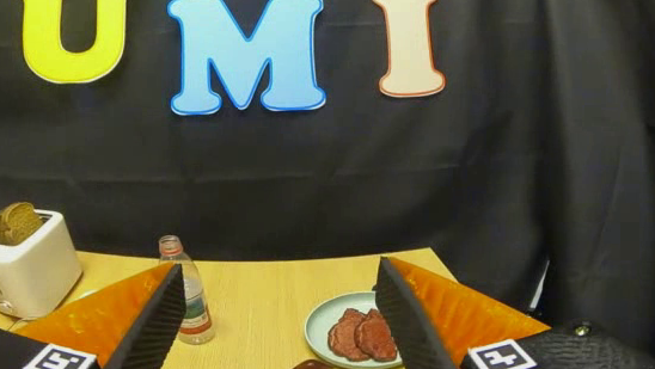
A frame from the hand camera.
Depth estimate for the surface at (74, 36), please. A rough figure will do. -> 27 inches.
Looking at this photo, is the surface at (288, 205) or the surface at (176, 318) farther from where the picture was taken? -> The surface at (288, 205).
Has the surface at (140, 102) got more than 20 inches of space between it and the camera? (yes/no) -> Yes.
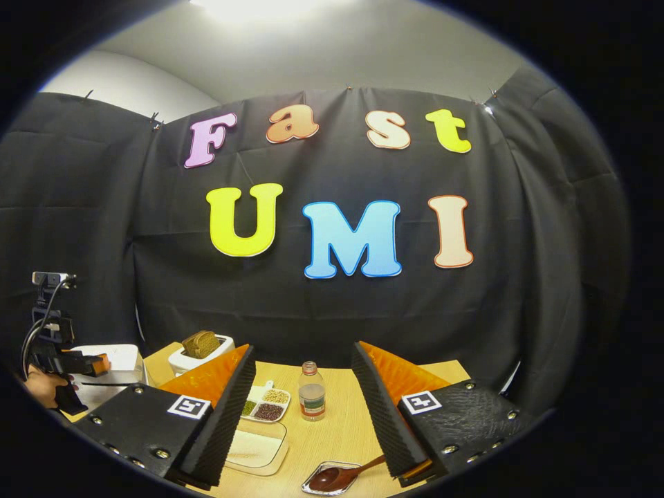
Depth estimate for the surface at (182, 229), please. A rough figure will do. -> 31 inches.
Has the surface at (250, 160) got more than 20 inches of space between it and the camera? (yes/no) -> Yes.
